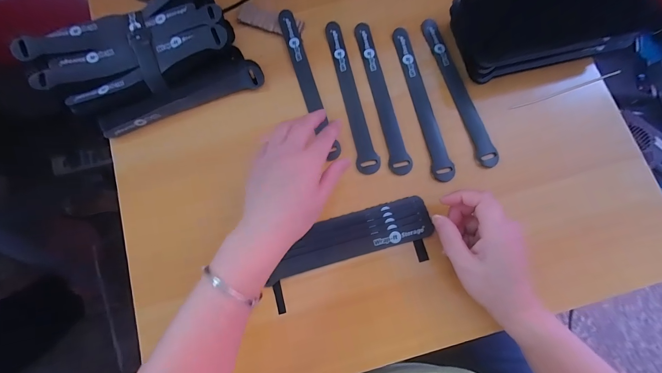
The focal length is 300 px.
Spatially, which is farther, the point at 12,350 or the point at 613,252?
the point at 12,350

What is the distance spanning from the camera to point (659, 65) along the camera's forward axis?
1.529 ft

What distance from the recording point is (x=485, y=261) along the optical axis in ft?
0.905

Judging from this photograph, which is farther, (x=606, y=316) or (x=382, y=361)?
(x=606, y=316)

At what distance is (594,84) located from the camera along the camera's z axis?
15.30 inches

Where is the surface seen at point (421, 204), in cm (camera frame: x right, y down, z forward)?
(10.1, 2.0, 33.8)

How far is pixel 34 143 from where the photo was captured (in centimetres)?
91.4

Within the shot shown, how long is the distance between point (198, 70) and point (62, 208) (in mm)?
759

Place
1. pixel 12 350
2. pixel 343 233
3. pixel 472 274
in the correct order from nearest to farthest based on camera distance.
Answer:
1. pixel 472 274
2. pixel 343 233
3. pixel 12 350

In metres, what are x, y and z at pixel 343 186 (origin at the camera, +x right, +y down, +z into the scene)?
(0.015, 0.000, 0.347)

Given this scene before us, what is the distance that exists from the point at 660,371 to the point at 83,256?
4.872 feet

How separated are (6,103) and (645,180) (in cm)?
142.6

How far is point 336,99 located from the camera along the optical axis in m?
0.375

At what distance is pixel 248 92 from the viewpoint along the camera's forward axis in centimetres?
38.7

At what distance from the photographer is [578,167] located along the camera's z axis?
1.458ft

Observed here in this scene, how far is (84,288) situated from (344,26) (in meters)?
0.759

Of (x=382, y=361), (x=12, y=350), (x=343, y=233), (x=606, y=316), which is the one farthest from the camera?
(x=606, y=316)

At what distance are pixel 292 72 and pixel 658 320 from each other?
3.749 feet

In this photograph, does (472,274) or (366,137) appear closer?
(472,274)

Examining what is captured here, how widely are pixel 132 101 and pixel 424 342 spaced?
49.2 centimetres

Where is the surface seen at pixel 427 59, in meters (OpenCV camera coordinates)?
(0.124, -0.162, 0.386)

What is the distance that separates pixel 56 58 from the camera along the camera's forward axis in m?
0.360

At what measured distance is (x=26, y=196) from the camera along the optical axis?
816 millimetres
